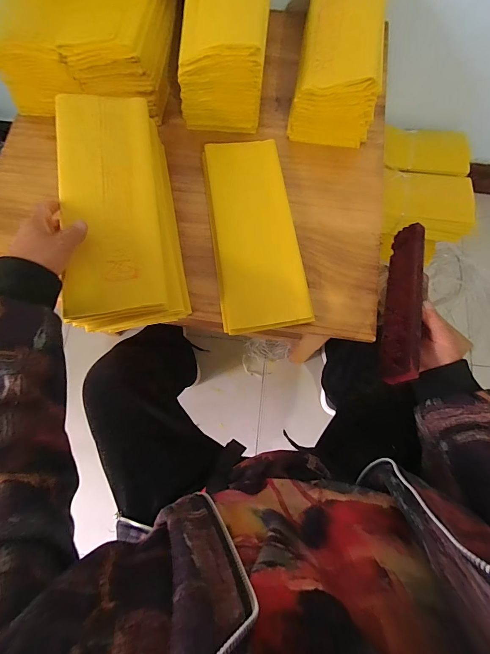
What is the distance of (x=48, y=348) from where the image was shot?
1.048 feet

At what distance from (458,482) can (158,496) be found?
0.37 m

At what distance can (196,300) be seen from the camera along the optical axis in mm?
494

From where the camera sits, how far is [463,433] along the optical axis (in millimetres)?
373

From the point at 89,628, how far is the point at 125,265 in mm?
331

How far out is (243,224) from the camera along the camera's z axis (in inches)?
19.26

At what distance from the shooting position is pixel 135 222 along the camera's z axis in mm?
414

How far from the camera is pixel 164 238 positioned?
432 mm

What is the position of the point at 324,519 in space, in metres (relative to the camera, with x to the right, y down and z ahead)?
(0.069, 0.167, 0.279)

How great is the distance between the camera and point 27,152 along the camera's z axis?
0.56 metres

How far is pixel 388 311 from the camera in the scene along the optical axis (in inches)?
17.16

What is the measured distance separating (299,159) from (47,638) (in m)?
0.63

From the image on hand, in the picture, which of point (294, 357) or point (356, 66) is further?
point (294, 357)

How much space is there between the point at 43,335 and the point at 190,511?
214mm

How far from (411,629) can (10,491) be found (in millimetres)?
276

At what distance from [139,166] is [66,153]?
9.4cm

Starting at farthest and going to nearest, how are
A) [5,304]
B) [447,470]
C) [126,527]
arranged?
[126,527], [447,470], [5,304]

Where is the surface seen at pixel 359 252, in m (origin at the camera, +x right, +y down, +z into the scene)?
(0.180, -0.118, 0.507)

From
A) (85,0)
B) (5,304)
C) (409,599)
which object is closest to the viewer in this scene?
(409,599)

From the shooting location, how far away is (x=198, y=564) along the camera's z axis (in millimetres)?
206

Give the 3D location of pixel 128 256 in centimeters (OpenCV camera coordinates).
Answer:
(-14.5, -8.7, 39.9)

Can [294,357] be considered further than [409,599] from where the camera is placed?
Yes
